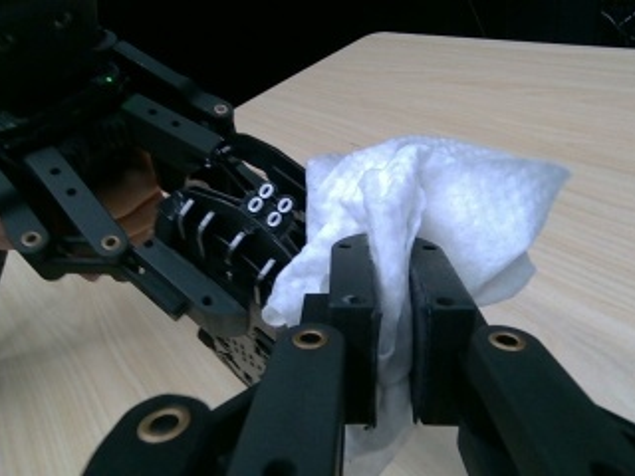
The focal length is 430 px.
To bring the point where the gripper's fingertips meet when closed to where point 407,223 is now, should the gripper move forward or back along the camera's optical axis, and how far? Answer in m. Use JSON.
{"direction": "back", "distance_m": 0.019}

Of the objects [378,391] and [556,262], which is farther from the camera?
[556,262]

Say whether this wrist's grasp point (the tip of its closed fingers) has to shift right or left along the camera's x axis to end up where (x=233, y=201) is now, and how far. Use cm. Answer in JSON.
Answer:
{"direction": "left", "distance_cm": 4.1}

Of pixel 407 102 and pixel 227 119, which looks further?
pixel 407 102

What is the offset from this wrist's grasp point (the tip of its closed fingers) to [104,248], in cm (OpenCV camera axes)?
(-8.0, -0.3, 2.3)

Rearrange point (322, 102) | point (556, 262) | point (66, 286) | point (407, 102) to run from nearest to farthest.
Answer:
point (556, 262), point (66, 286), point (407, 102), point (322, 102)

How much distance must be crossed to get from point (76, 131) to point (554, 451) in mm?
171

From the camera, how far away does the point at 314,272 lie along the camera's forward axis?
0.097 metres

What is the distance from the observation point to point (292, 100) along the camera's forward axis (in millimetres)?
540

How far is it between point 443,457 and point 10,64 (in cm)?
21.7

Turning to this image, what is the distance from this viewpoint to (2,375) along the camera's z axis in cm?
30.6

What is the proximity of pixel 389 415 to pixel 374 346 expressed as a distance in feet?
0.072

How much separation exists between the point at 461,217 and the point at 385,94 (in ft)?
1.353

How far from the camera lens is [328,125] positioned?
1.508 ft

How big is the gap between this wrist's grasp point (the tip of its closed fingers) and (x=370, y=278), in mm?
33

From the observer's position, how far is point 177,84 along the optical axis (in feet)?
0.559

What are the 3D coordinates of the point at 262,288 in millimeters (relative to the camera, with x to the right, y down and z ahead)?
(-16, 15, 133)

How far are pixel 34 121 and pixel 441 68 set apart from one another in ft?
1.462

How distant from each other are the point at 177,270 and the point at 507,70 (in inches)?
17.07

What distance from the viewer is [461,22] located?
129.3cm

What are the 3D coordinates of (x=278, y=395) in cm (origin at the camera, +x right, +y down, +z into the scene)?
(-0.5, 2.0, 5.6)

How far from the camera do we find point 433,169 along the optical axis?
103 mm

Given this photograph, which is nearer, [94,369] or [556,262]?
[556,262]

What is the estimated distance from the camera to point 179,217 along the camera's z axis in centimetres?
13.7

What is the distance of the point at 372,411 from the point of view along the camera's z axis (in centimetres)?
7.5

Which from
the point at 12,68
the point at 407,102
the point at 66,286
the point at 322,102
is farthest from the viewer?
the point at 322,102

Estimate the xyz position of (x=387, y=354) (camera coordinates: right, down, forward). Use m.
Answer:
(0.014, 0.023, 0.084)
